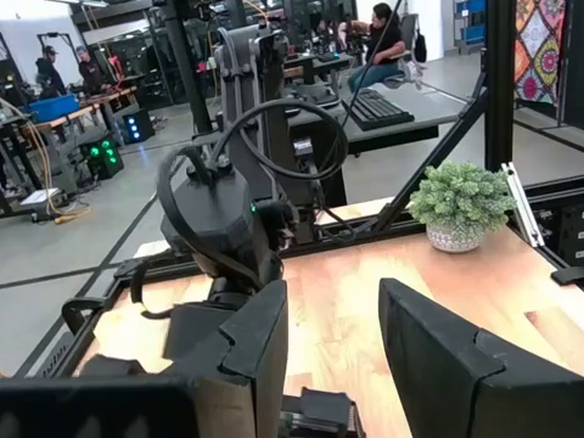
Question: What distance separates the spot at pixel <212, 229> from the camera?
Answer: That's 250 mm.

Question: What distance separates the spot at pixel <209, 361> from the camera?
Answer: That's 62 mm.

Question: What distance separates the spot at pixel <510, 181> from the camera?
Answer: That's 646 mm.

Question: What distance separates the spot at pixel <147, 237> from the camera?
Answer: That's 3046 mm.

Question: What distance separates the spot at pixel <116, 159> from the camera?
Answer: That's 4894 mm.

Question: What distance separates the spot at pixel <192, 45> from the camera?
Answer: That's 1178 mm.

